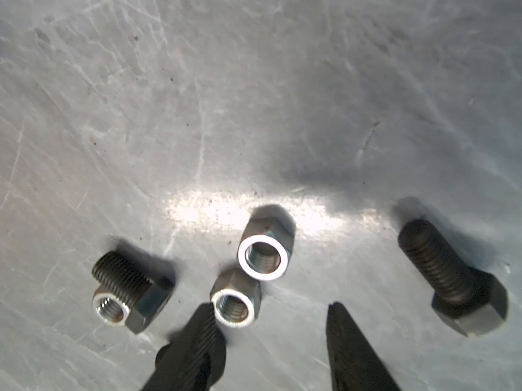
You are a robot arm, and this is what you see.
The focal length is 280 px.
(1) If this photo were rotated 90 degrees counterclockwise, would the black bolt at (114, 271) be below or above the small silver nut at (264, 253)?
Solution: below
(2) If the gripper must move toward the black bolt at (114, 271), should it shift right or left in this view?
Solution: left
